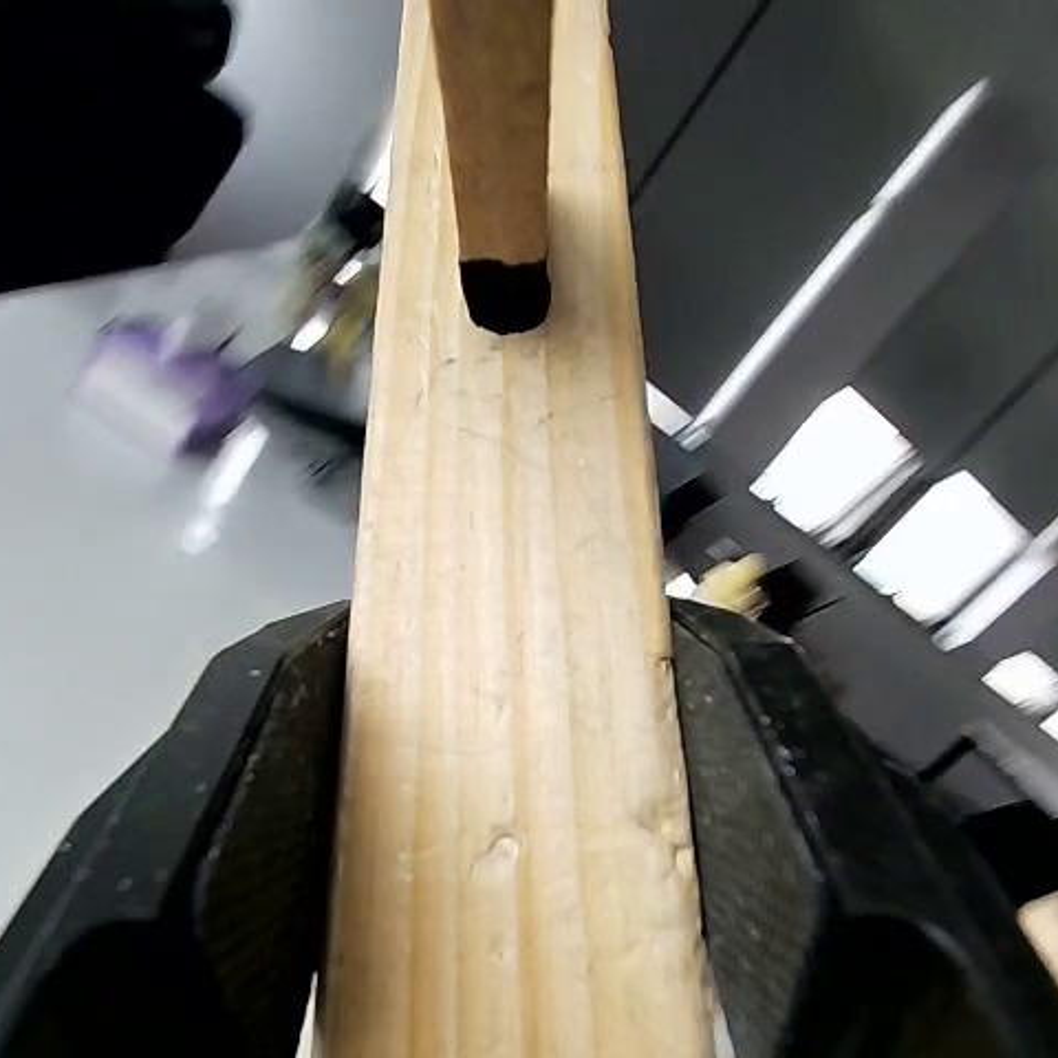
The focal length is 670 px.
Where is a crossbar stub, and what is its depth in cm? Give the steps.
Location: (494, 131)
Edge pixels: (450, 167), (547, 167)
Size in pixels = 547 − 450 = 97 px
Physical size ≈ 1.1 cm
Depth = focal length × physical size / size in pixels = 670 × 1.1 / 97 = 7.6 cm
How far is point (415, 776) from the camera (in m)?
0.08
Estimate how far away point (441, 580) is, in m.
0.09
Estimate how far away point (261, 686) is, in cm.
7.0
